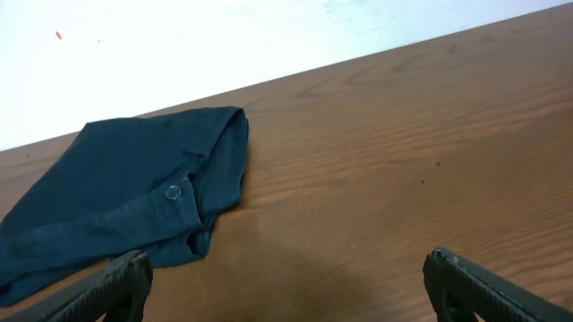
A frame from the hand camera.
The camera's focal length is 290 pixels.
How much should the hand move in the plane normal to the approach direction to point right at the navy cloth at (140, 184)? left: 17.6 centimeters, then down: 10.3 centimeters
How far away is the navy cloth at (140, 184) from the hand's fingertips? 30.3 centimeters
